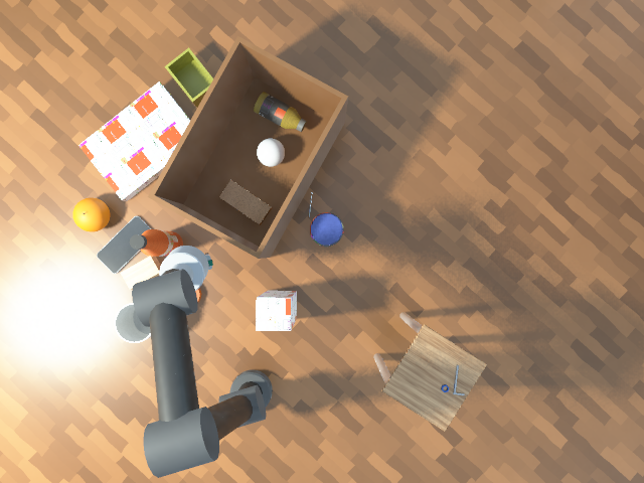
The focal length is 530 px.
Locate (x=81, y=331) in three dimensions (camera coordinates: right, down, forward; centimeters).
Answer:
(-59.3, 22.2, 129.6)

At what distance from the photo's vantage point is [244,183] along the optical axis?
51.02 inches

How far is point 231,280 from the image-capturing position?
1295mm

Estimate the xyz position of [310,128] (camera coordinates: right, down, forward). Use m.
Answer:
(-0.028, -0.279, 1.297)

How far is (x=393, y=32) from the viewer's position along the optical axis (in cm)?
130.2

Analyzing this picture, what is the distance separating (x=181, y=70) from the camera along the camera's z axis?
130.3 centimetres

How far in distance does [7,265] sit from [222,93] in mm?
696

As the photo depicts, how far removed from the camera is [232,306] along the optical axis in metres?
1.293

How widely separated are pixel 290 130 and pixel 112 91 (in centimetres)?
45.4

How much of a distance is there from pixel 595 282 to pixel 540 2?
2.298 ft

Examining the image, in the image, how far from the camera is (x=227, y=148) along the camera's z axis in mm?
1298

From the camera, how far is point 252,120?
4.261 feet

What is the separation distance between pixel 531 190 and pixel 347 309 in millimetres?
537

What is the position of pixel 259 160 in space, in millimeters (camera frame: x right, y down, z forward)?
(-155, -199, 1297)

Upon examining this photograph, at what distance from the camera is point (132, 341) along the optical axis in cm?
118.6

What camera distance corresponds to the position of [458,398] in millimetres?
985

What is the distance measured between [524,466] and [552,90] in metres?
0.921

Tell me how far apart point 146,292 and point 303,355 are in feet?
1.785
